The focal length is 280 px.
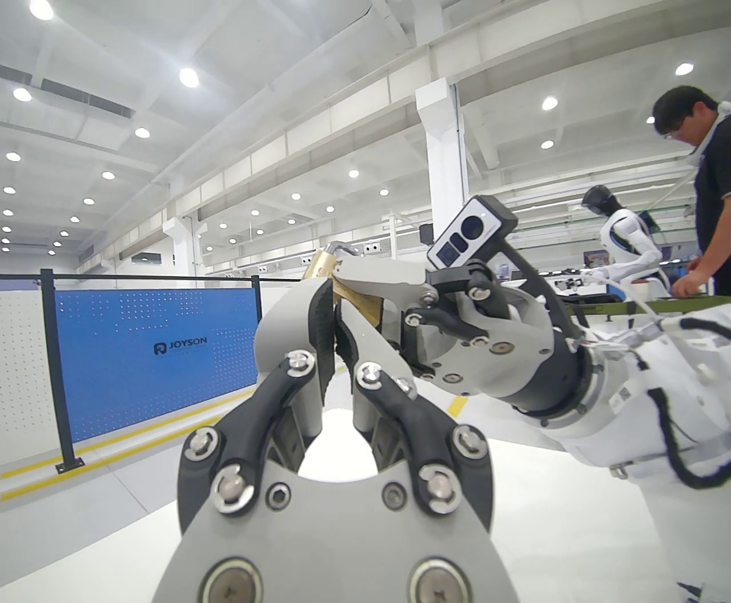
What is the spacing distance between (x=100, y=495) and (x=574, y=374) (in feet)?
6.282

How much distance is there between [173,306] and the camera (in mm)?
1993

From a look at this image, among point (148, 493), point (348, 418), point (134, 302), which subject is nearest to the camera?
point (348, 418)

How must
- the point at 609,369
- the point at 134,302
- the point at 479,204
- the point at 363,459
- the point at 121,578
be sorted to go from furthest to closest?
the point at 134,302
the point at 363,459
the point at 121,578
the point at 479,204
the point at 609,369

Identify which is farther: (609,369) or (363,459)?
(363,459)

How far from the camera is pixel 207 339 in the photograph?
2.199m

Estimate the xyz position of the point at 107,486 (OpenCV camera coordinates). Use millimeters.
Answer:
(-1220, 926, 1288)

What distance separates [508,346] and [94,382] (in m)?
2.228

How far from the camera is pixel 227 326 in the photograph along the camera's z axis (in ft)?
7.684

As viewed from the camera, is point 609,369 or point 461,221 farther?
point 461,221

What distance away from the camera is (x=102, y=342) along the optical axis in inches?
64.33

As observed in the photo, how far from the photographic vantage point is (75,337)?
152.1cm

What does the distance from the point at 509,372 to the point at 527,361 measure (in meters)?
0.012

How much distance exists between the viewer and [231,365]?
2.365 m

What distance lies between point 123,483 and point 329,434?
1.472 m

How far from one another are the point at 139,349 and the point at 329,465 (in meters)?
1.897

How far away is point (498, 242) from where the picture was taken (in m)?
0.200

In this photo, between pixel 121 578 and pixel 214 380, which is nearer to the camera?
pixel 121 578

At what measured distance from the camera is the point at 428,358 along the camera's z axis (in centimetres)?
15.5

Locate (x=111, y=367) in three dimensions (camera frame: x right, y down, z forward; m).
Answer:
(-1.491, 0.397, 1.664)

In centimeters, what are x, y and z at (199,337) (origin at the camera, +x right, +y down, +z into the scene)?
(-116.2, 25.5, 214.0)

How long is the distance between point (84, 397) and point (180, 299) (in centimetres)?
83.6

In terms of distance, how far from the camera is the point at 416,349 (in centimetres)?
15.6
